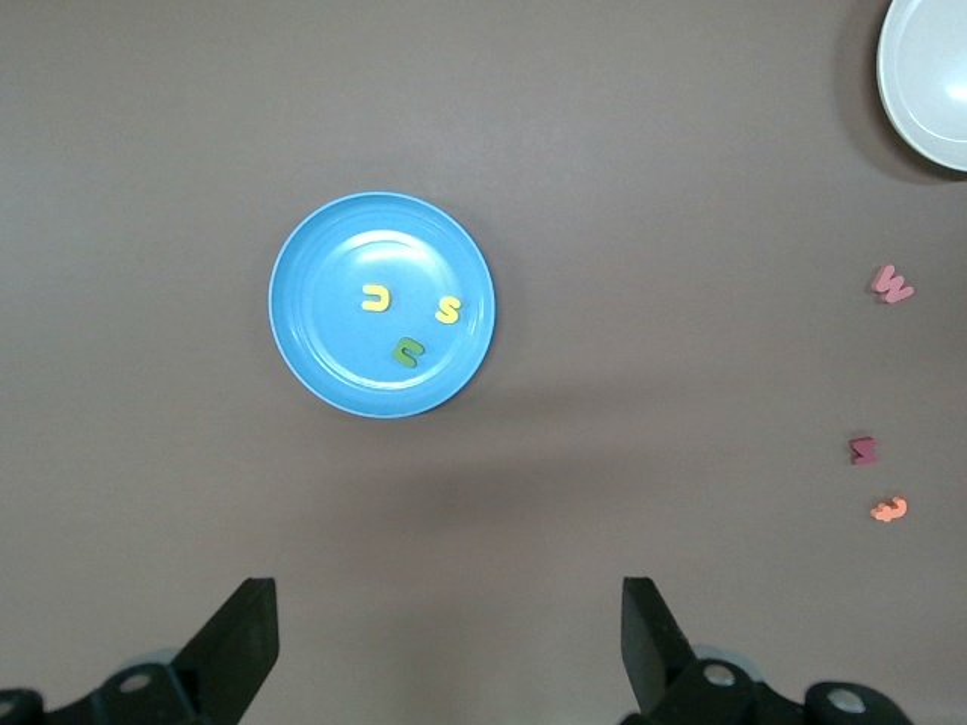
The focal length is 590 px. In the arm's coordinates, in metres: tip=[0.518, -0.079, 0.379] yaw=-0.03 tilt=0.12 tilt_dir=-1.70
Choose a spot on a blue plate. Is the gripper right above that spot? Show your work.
Blue plate: at (381, 290)
Where the gripper would land: (481, 356)
Offset right in the image: about -0.089 m
Offset up in the image: about 0.057 m
Image right, in the arm's axes = (cos(yaw), sin(yaw)) = (cos(-0.03), sin(-0.03)) = (1.000, -0.030)
Image up, in the arm's axes = (-sin(yaw), cos(yaw)) = (0.030, 1.000)
Move = offset right * image right + offset up * image up = -0.089 * (1.000, -0.030) + 0.057 * (0.030, 1.000) = (-0.087, 0.060) m
Target = tip + move = (0.518, -0.079) + (-0.087, 0.060) = (0.431, -0.019) m
Distance to move = sqrt((-0.087)^2 + 0.060^2) = 0.106 m
Lined up (within 0.02 m)? 0.106 >= 0.02, so no
